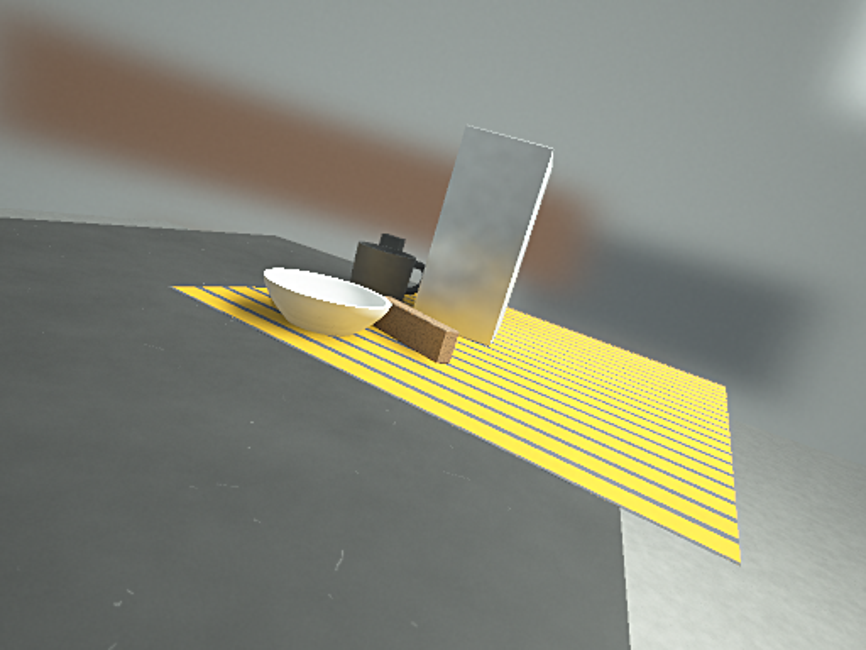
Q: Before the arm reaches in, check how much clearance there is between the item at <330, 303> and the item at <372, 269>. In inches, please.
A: 4.5 inches
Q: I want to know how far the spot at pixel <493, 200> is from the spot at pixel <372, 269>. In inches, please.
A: 6.4 inches
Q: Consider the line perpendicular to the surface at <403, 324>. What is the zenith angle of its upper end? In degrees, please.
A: 90 deg
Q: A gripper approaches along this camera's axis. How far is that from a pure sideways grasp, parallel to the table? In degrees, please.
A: 12 deg
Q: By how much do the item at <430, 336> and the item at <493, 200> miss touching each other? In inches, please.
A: 2.5 inches
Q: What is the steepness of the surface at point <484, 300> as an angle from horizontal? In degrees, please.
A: 90 deg
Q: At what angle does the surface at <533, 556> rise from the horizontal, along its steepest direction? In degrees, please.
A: 0 deg
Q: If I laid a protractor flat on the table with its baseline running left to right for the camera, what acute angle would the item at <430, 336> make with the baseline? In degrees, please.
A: 47 deg
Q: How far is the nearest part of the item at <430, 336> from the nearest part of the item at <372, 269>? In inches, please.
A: 4.2 inches
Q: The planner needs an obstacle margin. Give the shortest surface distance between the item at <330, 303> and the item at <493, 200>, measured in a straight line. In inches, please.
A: 3.5 inches
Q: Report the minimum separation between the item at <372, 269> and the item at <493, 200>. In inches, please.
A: 0.5 inches
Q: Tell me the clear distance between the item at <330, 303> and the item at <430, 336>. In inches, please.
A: 0.3 inches
